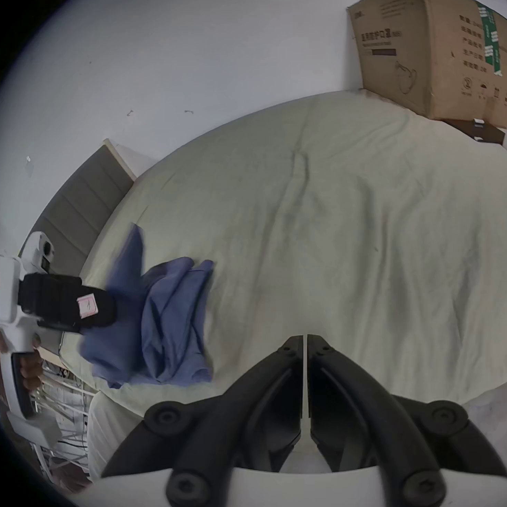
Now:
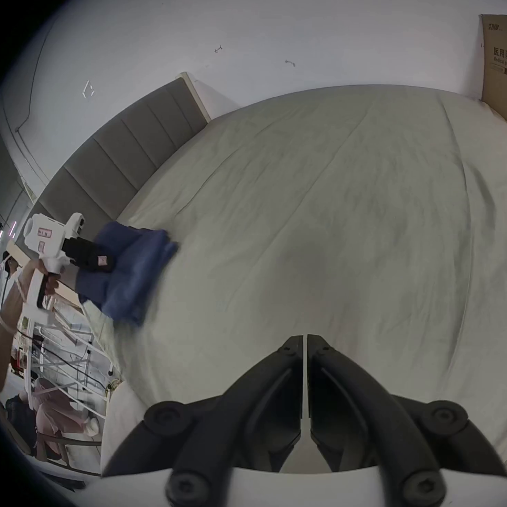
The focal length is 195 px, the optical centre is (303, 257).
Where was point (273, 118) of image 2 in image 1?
[176, 168]
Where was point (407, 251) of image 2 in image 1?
[231, 237]
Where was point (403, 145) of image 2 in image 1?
[253, 161]
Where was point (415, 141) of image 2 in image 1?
[264, 154]
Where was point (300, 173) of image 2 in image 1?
[182, 210]
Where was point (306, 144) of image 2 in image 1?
[190, 186]
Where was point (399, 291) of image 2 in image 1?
[223, 263]
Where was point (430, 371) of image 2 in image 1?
[243, 309]
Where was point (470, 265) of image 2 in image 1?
[277, 229]
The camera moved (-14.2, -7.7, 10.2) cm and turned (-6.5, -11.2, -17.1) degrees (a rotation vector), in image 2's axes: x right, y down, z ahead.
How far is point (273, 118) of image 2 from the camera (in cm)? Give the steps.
Same point in image 1: (176, 168)
Lens distortion: too large to triangulate
Estimated depth ≈ 51.3 cm
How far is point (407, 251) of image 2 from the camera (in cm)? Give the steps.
Same point in image 1: (231, 237)
Lens distortion: too large to triangulate
Estimated depth ≈ 18.4 cm
